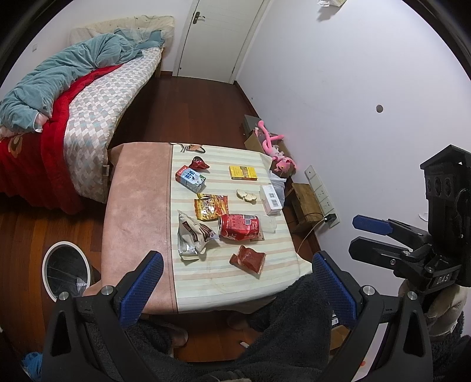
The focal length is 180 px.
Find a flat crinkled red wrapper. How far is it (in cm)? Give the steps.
Pixel: (249, 258)
Opposite edges: (232, 254), (263, 265)
Apparent size = √((263 − 232)² + (265 − 254)²) = 33 px
Physical size ≈ 8.4 cm
Distance = focal length × physical size / apparent size = 180 × 8.4 / 33 = 45.8 cm
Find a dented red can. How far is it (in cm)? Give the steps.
Pixel: (238, 227)
Opposite edges: (218, 227), (260, 227)
Apparent size = 260 − 218 = 42 px
Physical size ≈ 11.0 cm
Distance = focal length × physical size / apparent size = 180 × 11.0 / 42 = 47.1 cm
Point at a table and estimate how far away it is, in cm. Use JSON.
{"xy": [138, 205], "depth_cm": 44.2}
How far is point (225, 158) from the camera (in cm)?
65.8
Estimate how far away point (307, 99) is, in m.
1.082
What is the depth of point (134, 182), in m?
0.475
